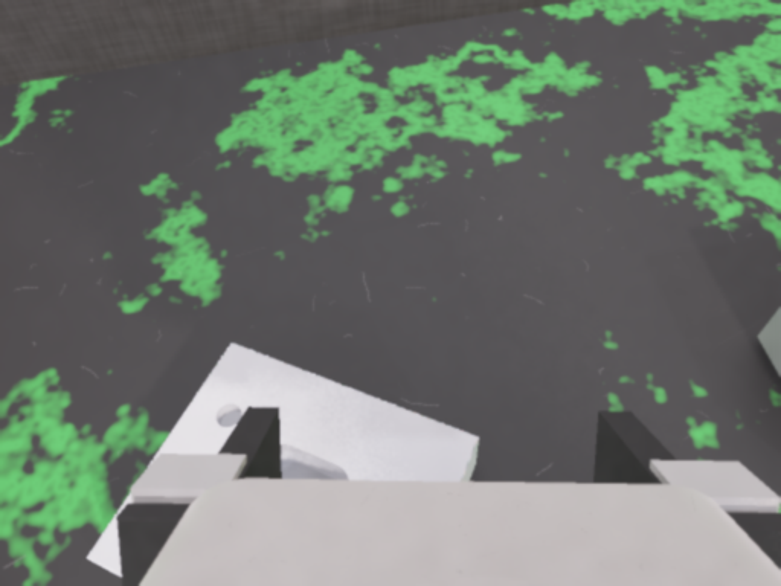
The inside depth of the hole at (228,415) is 0.6 centimeters.
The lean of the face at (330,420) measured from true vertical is 90 degrees.
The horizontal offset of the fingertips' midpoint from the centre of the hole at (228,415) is 7.6 centimeters.
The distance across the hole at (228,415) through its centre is 0.9 centimeters.
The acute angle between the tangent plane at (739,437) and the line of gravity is 90 degrees.
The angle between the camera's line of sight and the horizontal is 54 degrees.
